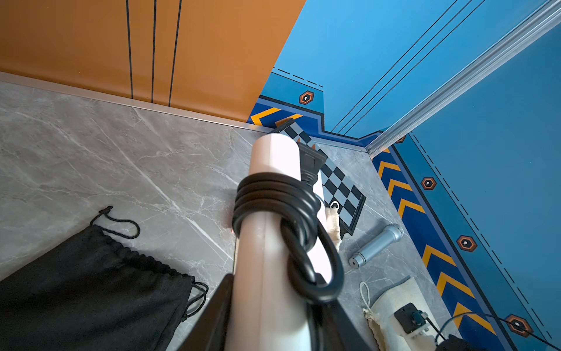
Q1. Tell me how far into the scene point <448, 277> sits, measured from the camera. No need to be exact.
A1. around 636mm

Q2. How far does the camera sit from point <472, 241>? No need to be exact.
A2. around 594mm

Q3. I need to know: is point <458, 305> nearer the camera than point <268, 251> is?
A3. nope

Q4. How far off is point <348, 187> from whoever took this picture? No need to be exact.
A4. around 566mm

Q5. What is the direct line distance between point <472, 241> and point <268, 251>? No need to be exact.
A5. around 809mm

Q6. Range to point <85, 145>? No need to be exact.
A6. around 331mm

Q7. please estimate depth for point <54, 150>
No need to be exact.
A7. around 306mm

